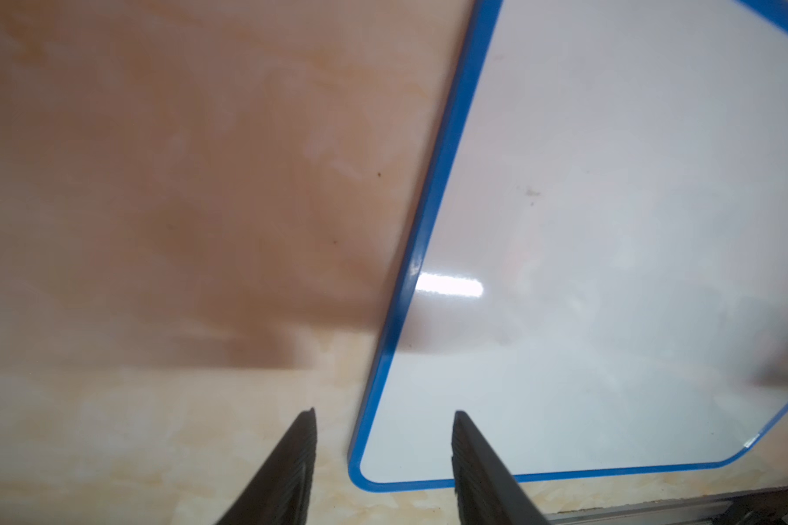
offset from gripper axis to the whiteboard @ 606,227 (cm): 7.9 to the right, 4.9 up
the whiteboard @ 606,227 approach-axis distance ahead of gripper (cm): 3.6
